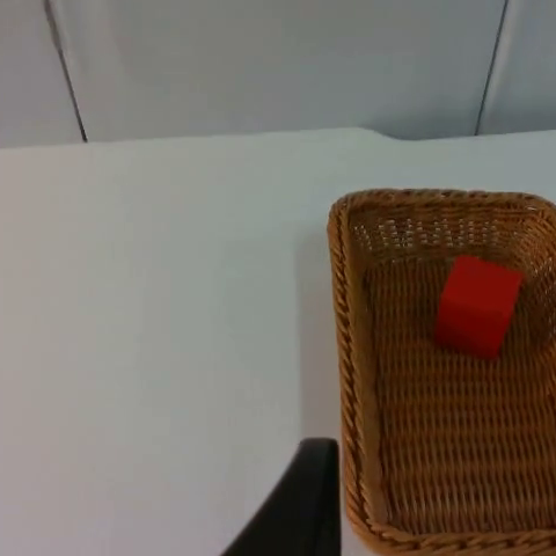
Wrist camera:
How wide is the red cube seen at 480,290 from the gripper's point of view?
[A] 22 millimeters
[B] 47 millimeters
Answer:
B
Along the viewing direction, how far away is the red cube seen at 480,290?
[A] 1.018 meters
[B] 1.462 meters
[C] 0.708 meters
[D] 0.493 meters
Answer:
D
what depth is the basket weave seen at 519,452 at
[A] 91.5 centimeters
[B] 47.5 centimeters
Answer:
B
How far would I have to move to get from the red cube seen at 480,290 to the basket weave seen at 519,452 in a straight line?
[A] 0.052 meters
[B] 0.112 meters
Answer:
B
